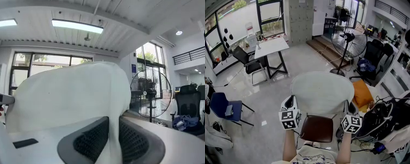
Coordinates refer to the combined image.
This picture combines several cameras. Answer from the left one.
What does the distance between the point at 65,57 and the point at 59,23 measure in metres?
2.085

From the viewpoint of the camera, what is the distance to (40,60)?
10.433 feet

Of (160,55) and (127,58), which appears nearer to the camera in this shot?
(127,58)

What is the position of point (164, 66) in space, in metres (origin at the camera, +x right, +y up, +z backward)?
(5.341, 1.303, -5.865)

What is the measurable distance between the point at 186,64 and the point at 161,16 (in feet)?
22.461

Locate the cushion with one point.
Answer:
[71, 96]

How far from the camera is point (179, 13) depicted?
3.698ft

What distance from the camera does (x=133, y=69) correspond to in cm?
439.4

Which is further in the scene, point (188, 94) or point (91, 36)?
point (91, 36)

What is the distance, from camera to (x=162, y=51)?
19.473 feet

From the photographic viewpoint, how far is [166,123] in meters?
1.661

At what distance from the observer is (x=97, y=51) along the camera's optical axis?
11.790 ft

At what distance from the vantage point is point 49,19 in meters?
1.784

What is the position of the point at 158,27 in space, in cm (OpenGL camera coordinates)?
(162.5, 158.9, -179.6)

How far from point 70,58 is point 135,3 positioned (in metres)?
3.239

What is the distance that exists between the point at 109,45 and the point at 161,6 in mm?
2454

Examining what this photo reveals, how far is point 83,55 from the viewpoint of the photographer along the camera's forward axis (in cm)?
372.9
